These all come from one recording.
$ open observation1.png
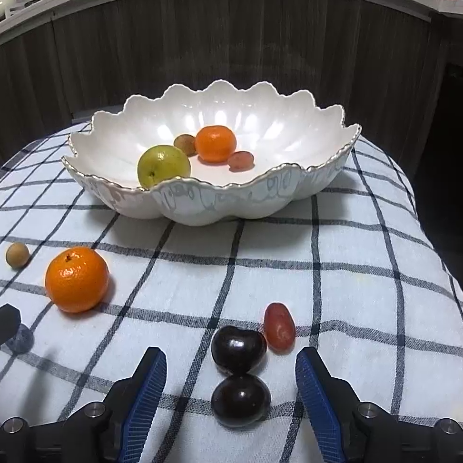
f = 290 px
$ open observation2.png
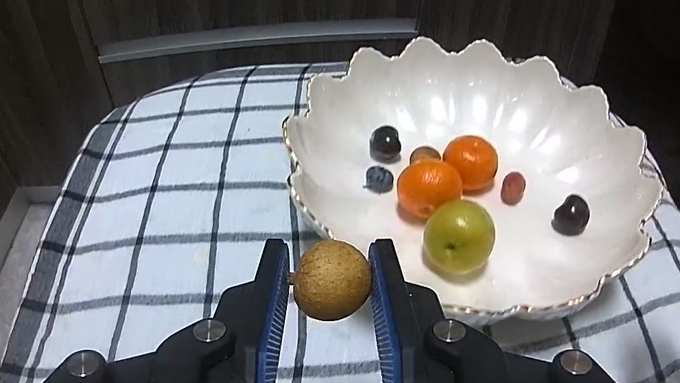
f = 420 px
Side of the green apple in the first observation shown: left.
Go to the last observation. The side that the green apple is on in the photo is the right.
